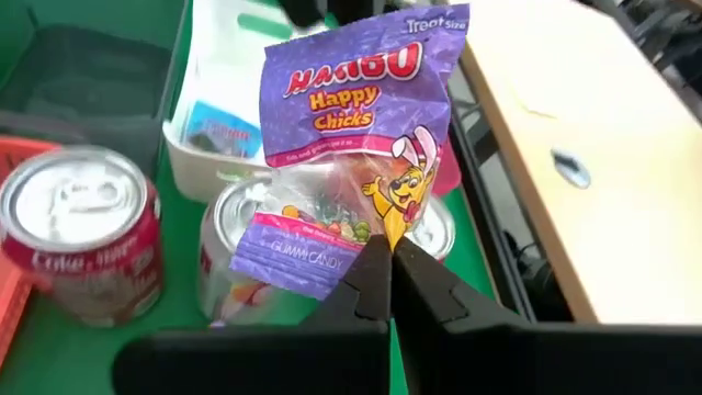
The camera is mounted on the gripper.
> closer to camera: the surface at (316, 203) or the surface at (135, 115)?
The surface at (316, 203) is closer to the camera.
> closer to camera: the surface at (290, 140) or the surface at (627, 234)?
The surface at (290, 140) is closer to the camera.
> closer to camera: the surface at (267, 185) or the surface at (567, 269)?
The surface at (267, 185) is closer to the camera.
